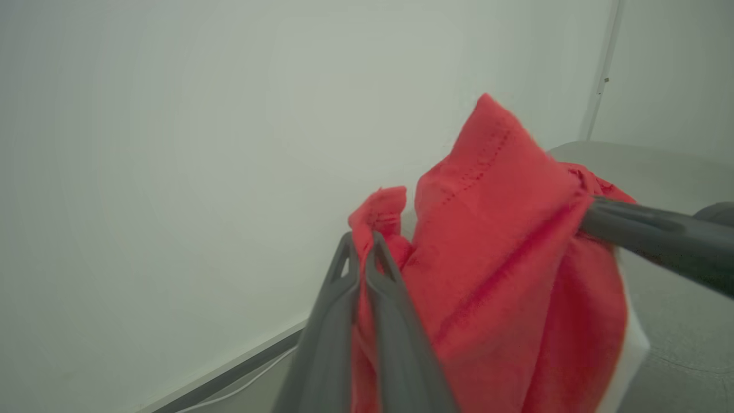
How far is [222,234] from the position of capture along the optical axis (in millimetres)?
517

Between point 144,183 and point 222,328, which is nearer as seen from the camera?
point 144,183

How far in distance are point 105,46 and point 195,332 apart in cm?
50.2

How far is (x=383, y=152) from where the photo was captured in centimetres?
68.8

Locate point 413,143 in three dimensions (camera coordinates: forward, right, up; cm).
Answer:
(74.2, 11.9, 19.9)

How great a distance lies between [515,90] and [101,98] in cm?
108.6

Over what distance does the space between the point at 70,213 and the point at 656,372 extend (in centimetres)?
76.2

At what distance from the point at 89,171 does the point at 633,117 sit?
5.433 feet

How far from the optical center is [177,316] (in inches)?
20.43

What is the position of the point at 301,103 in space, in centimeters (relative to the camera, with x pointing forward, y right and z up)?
(51.5, -12.5, 21.3)

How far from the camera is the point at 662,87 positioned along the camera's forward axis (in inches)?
38.33

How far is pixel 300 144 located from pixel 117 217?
31.6cm

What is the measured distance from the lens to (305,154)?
562 mm

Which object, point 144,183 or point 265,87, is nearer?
point 144,183

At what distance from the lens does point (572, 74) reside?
3.852 feet

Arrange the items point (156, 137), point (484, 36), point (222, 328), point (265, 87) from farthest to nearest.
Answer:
point (484, 36)
point (222, 328)
point (265, 87)
point (156, 137)

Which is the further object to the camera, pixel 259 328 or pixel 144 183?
pixel 259 328

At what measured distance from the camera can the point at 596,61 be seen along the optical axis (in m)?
1.200

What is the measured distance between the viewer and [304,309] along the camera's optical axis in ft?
2.368

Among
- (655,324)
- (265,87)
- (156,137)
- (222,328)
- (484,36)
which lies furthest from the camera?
(484,36)

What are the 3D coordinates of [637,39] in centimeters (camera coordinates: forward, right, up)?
(98.3, 101.0, 67.3)

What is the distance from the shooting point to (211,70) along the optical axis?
0.411 meters

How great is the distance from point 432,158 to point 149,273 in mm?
710
